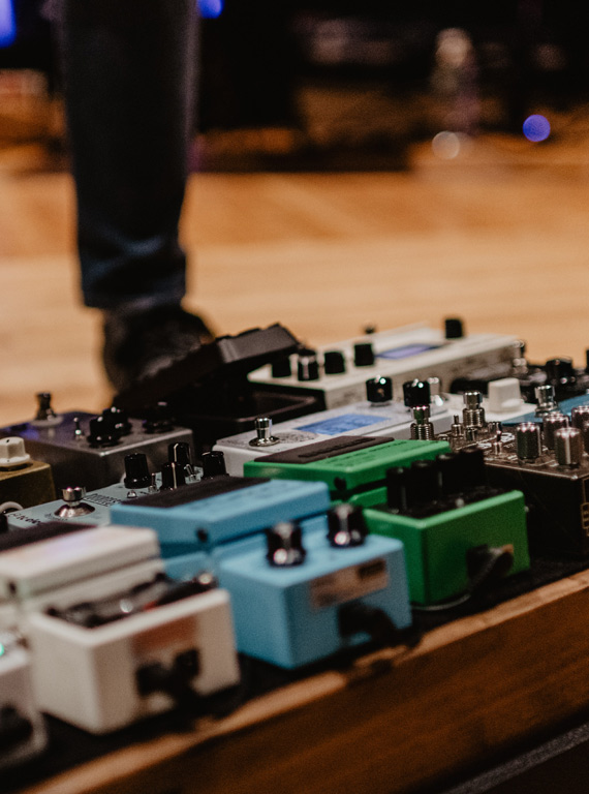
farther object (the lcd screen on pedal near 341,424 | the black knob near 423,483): lcd screen on pedal
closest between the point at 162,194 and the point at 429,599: point at 429,599
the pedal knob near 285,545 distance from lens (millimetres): 603
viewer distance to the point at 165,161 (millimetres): 1095
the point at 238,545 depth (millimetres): 621
